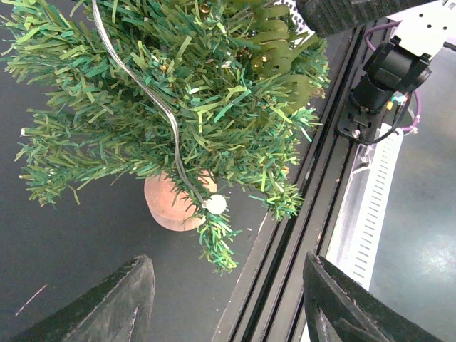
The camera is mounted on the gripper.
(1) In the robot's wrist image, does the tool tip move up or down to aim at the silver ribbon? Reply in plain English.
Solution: For the fingers to point right at the silver ribbon, the wrist-cam view says move up.
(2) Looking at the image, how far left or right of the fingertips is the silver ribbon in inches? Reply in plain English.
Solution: The left/right gap between the gripper fingers and the silver ribbon measures 2.3 inches left.
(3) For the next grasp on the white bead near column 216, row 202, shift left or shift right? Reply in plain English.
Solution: Relative to the end effector, the white bead near column 216, row 202 falls on the left.
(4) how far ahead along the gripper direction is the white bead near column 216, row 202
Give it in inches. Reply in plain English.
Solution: For the fingertips to be even with the white bead near column 216, row 202, the arm must advance 4.4 inches.
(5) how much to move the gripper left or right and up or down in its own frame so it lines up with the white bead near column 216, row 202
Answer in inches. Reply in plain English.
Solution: The in-plane displacement from the gripper axis to the white bead near column 216, row 202 amounts to 0.5 inches left and 1.7 inches down.
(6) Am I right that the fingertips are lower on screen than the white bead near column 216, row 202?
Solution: Yes.
